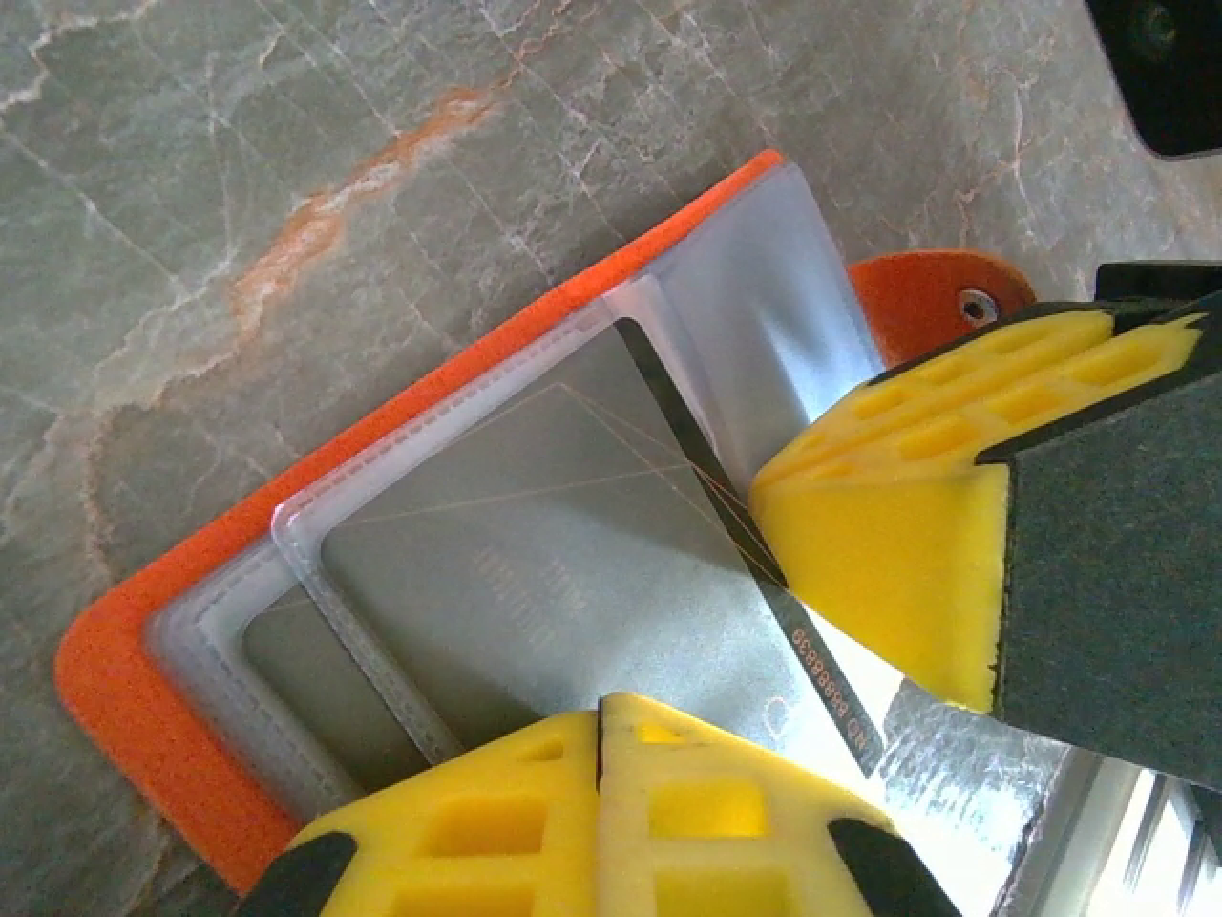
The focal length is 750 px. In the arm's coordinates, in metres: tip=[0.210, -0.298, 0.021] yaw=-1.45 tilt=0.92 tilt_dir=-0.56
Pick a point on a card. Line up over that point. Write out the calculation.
Card: pixel (554, 554)
Spot straight below the gripper: (549, 728)
Gap right in the picture: about -0.006 m
Gap up in the picture: about 0.023 m
Picture right, in the arm's axes = (cos(yaw), sin(yaw)) = (cos(-1.45), sin(-1.45)) = (0.121, -0.993)
Picture up, in the arm's axes = (-sin(yaw), cos(yaw)) = (0.993, 0.121)
Move = gap right * picture right + gap up * picture up = -0.006 * (0.121, -0.993) + 0.023 * (0.993, 0.121) = (0.022, 0.009) m
Target = tip + move = (0.210, -0.298) + (0.022, 0.009) = (0.232, -0.289) m
Length of the move = sqrt(0.022^2 + 0.009^2) = 0.024 m
Lined up already (within 0.02 m)? 0.024 >= 0.02, so no
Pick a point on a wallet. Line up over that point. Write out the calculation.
Wallet: pixel (134, 669)
Spot straight below the gripper: (549, 728)
Gap right in the picture: about -0.051 m
Gap up in the picture: about 0.009 m
Picture right, in the arm's axes = (cos(yaw), sin(yaw)) = (cos(-1.45), sin(-1.45)) = (0.121, -0.993)
Picture up, in the arm's axes = (-sin(yaw), cos(yaw)) = (0.993, 0.121)
Move = gap right * picture right + gap up * picture up = -0.051 * (0.121, -0.993) + 0.009 * (0.993, 0.121) = (0.003, 0.052) m
Target = tip + move = (0.210, -0.298) + (0.003, 0.052) = (0.213, -0.246) m
Length of the move = sqrt(0.003^2 + 0.052^2) = 0.052 m
Lined up already (within 0.02 m)? 0.052 >= 0.02, so no
